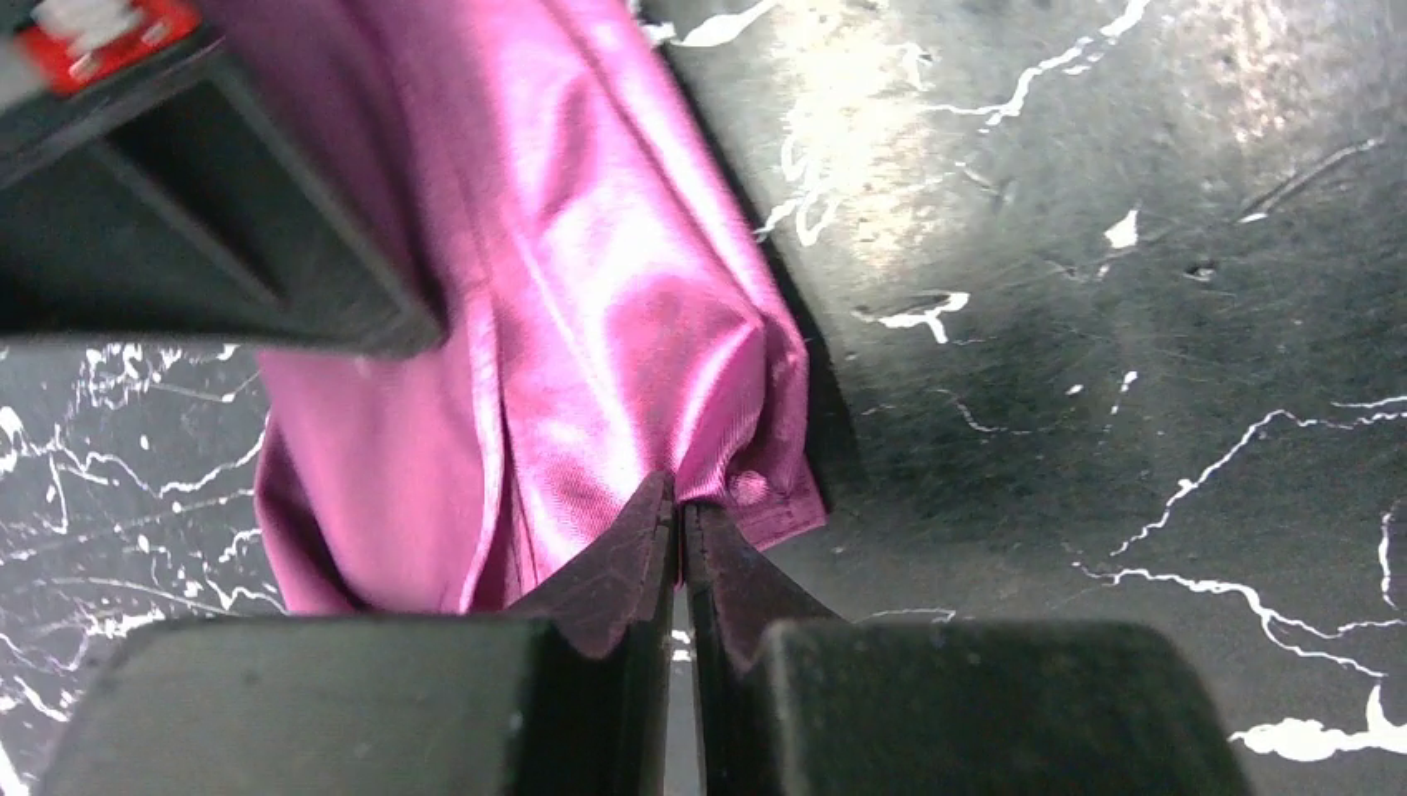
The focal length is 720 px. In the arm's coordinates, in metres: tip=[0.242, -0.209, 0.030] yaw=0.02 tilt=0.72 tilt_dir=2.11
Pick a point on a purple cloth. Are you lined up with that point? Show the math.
Purple cloth: at (485, 115)
Where the gripper would land, going straight down: (710, 463)
Gap right in the picture ≈ -0.051 m
Gap up in the picture ≈ 0.076 m
Picture right, in the arm's axes = (cos(yaw), sin(yaw)) = (cos(0.02), sin(0.02)) = (1.000, 0.020)
Picture up, in the arm's axes = (-sin(yaw), cos(yaw)) = (-0.020, 1.000)
Move = gap right · picture right + gap up · picture up = -0.051 · (1.000, 0.020) + 0.076 · (-0.020, 1.000) = (-0.053, 0.075) m
Goal = tip + move = (0.242, -0.209) + (-0.053, 0.075) = (0.189, -0.134) m
Distance to move = √((-0.053)² + 0.075²) = 0.092 m
Lined up (within 0.02 m)? 0.092 ≥ 0.02, so no
